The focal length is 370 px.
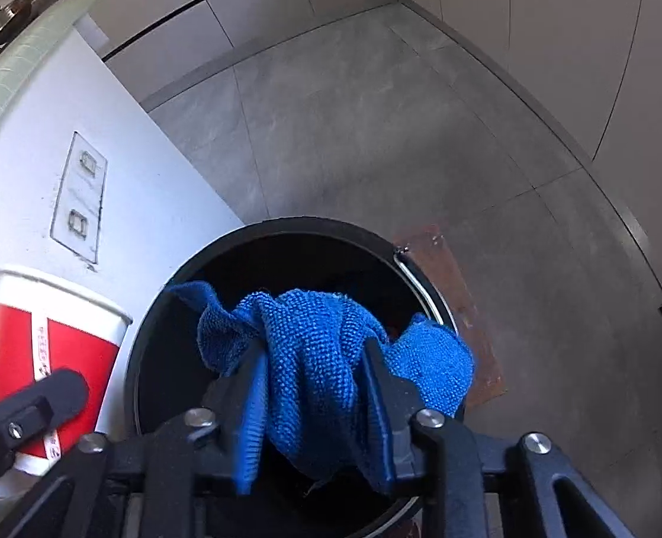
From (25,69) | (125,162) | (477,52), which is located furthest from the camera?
(477,52)

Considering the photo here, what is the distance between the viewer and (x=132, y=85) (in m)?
1.49

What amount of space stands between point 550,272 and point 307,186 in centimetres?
76.9

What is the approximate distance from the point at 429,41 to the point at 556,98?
0.71m

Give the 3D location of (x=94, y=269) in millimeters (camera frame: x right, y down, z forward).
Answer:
(-277, 3, 363)

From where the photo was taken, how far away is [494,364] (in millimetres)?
412

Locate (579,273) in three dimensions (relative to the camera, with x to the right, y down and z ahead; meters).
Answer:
(0.654, 0.018, 0.793)

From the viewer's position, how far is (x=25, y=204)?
274mm

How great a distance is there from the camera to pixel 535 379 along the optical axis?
0.73 m

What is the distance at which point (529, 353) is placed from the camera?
2.502 ft

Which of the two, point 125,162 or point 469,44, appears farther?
point 469,44

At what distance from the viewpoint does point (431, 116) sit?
1126 millimetres

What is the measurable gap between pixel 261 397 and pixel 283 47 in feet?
6.11

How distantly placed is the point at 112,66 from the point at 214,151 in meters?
0.80

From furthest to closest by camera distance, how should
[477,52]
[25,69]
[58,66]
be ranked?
[477,52]
[58,66]
[25,69]

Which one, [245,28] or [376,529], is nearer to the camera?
[376,529]

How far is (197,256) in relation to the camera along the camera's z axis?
0.891ft

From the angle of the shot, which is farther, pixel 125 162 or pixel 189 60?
pixel 189 60

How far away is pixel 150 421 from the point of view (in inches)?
9.51

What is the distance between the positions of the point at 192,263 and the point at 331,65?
1416 mm

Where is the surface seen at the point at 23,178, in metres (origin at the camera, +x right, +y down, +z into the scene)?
(-0.328, -0.094, 0.277)

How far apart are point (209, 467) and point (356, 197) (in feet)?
3.42

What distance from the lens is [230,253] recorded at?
0.27 meters
